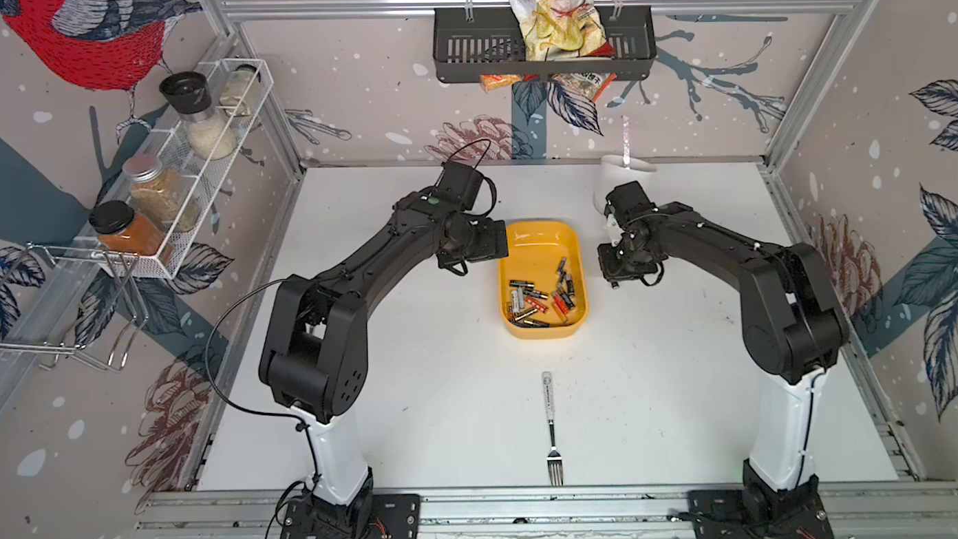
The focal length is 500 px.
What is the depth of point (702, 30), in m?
1.040
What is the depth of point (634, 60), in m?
0.950
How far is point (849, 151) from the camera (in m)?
0.999
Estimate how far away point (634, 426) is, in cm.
84.2
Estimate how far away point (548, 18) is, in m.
0.865
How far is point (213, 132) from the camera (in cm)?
78.3
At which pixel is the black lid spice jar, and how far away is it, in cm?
(210, 135), 78.2 cm
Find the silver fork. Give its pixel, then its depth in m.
(555, 463), 0.801 m
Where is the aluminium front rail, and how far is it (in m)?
(870, 521), 0.756 m
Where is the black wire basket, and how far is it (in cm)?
(467, 48), 108.4 cm
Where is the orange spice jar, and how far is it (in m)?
(118, 227), 0.599 m
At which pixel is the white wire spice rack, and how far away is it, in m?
(162, 192), 0.656 m
